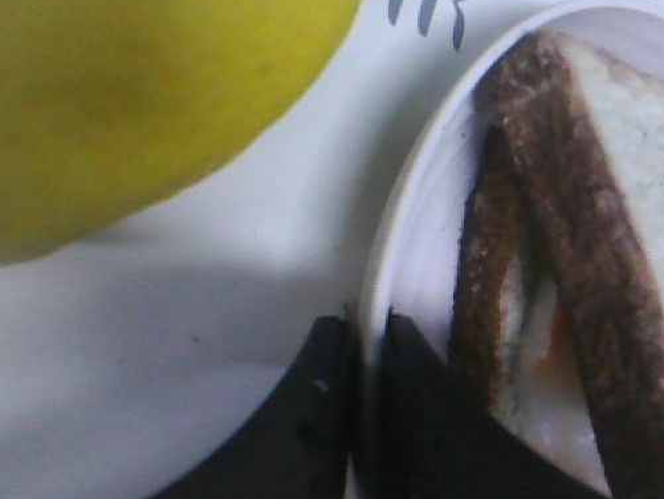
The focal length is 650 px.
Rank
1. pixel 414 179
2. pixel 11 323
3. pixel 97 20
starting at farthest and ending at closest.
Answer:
pixel 414 179
pixel 11 323
pixel 97 20

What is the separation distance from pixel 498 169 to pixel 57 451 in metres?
0.104

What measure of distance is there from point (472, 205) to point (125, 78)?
0.101 metres

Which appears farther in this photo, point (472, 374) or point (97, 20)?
point (472, 374)

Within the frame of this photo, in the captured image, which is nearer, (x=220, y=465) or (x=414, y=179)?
(x=220, y=465)

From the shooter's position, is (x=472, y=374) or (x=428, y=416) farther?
(x=472, y=374)

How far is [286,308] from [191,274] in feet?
0.070

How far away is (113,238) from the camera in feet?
0.378

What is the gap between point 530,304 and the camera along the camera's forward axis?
13.5 centimetres

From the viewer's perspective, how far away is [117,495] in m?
0.113

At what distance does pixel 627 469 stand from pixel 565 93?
7.1 cm

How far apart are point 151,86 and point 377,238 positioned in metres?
0.071

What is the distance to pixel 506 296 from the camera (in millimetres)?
138

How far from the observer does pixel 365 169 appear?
0.483 ft

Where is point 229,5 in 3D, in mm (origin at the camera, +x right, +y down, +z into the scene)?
(-11, -26, 70)

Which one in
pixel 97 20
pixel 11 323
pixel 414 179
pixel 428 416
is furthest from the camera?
pixel 414 179

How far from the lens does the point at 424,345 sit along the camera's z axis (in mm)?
107

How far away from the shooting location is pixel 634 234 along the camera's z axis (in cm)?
12.0

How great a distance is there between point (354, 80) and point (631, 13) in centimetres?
7.8

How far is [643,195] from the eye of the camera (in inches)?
4.98

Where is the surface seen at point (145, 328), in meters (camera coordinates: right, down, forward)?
(-0.033, 0.014, 0.117)

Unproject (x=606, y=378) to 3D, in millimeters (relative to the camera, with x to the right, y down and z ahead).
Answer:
(50, 24, 119)

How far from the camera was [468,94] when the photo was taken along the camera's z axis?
0.497 ft
